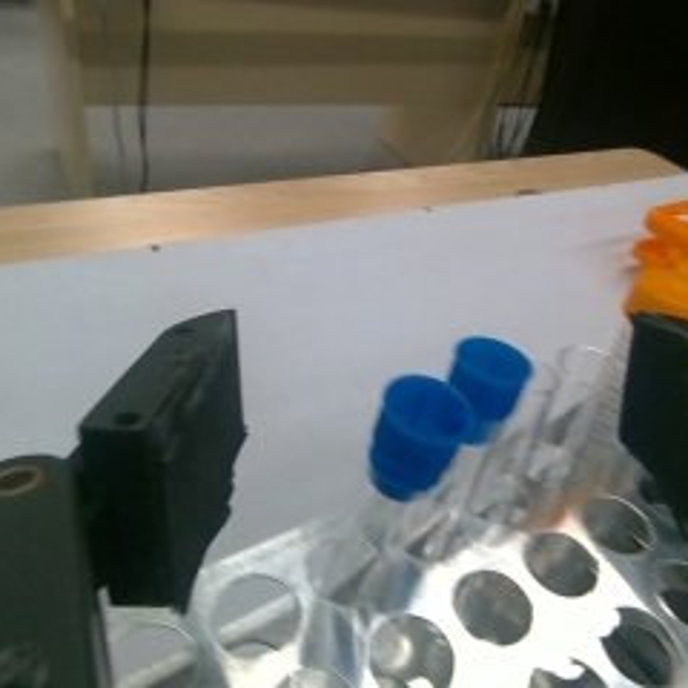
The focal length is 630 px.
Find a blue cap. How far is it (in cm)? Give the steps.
Location: (425, 417)
Edge pixels: (375, 488), (444, 386)
Size in pixels = √((444 − 375)² + (488 − 386)²) = 123 px
Actual size ≈ 2.3 cm
Depth = focal length × actual size ÷ size in pixels = 630 × 2.3 ÷ 123 = 11.8 cm
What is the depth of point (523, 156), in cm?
162.3
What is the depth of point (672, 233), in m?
0.397
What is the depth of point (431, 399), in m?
0.111
